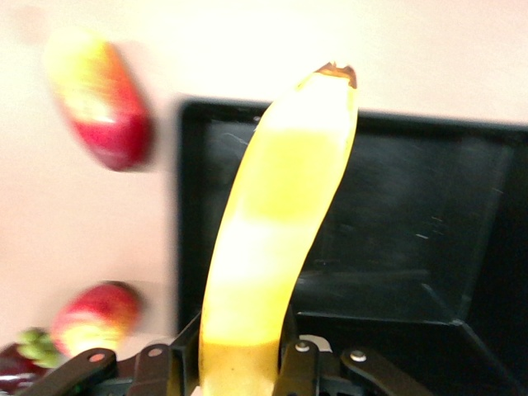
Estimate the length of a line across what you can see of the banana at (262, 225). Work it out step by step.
True size: about 3.3 cm
Edge pixels: (224, 213), (312, 242)
Size in pixels = sqrt((312 - 224)^2 + (242 - 213)^2) = 93 px
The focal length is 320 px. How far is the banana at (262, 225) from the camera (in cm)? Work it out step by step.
Depth = focal length * true size / size in pixels = 320 * 3.3 / 93 = 11.4 cm
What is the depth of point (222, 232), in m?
0.111
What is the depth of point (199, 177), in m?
0.310
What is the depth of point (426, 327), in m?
0.365
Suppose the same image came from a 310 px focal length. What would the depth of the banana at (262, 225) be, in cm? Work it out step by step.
Depth = focal length * true size / size in pixels = 310 * 3.3 / 93 = 11.0 cm
